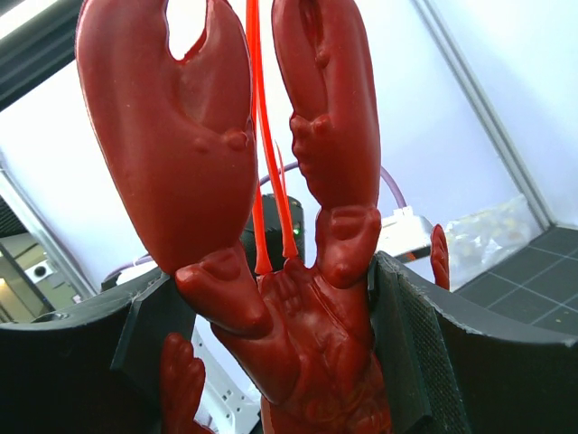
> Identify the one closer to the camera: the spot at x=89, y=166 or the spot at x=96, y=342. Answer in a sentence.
Of the spot at x=89, y=166 and the spot at x=96, y=342, nearest the camera position is the spot at x=96, y=342.
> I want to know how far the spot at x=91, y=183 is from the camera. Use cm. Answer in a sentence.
From where the picture was taken, the spot at x=91, y=183 is about 82.7 cm away.
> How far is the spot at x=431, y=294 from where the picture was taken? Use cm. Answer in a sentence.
In camera coordinates, the spot at x=431, y=294 has a depth of 9.5 cm.
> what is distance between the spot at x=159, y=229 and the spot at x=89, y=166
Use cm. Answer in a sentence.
The segment joining the spot at x=159, y=229 and the spot at x=89, y=166 has a length of 85.3 cm.
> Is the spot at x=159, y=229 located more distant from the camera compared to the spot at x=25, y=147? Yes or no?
No
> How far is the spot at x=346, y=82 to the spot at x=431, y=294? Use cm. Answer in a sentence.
Measured point to point, the spot at x=346, y=82 and the spot at x=431, y=294 are 6.5 cm apart.
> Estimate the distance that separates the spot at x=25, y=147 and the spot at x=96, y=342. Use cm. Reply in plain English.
Straight-line distance, the spot at x=25, y=147 to the spot at x=96, y=342: 96.2 cm.
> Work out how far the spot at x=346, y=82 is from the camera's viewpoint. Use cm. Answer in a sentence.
From where the picture was taken, the spot at x=346, y=82 is about 10.4 cm away.
